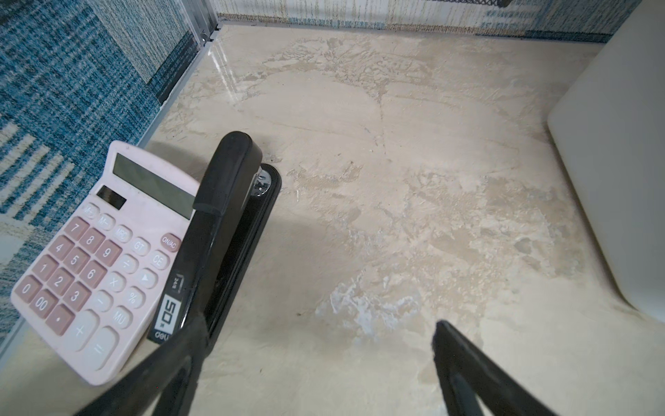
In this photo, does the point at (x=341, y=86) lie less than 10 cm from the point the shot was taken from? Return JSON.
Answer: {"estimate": false}
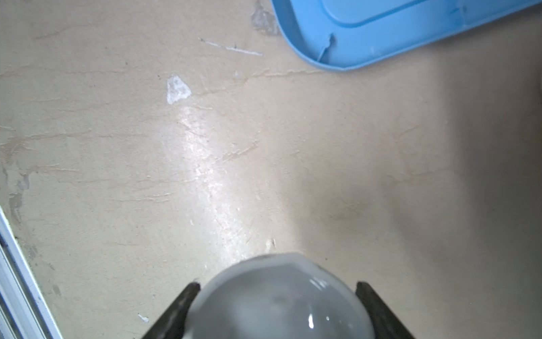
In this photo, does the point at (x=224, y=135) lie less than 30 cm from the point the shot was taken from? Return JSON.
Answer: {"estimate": true}
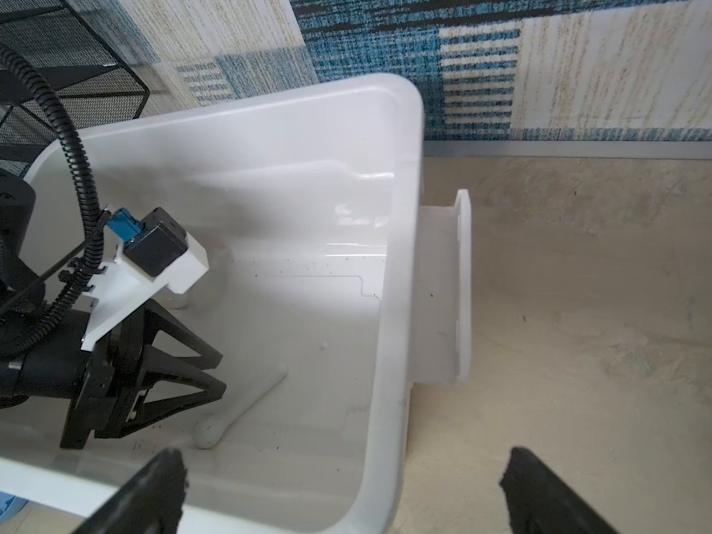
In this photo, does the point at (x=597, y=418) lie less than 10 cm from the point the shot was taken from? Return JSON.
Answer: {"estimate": false}
